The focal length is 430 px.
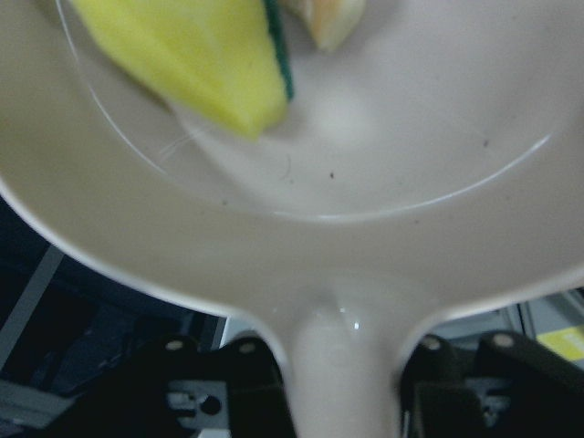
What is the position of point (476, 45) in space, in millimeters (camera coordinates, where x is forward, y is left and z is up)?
(158, -66, 64)

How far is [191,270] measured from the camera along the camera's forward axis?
0.469 ft

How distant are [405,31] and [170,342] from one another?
133 mm

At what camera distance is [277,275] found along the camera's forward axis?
5.75 inches

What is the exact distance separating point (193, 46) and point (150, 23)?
0.015 meters

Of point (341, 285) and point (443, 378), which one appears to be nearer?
point (443, 378)

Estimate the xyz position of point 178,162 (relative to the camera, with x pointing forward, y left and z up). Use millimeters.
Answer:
(173, 49, 22)

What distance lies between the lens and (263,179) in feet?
0.566

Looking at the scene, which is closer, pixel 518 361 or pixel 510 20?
pixel 518 361

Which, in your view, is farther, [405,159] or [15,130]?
[405,159]

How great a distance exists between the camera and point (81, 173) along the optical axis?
0.151 meters

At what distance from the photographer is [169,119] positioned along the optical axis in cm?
17.3

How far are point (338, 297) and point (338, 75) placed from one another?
86mm

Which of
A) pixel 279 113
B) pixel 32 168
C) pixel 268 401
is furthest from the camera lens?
pixel 279 113

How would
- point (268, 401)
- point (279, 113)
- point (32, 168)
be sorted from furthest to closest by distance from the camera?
point (279, 113) → point (32, 168) → point (268, 401)

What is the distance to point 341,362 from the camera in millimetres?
110

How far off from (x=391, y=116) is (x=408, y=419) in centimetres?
11.3

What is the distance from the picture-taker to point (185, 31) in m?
0.138

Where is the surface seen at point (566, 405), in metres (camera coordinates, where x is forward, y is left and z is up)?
(0.089, -0.056, -0.039)

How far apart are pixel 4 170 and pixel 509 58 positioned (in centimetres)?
17.6

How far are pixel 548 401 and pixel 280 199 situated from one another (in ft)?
0.368

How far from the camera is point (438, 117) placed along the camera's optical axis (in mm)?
167

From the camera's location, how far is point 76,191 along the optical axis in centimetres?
14.5
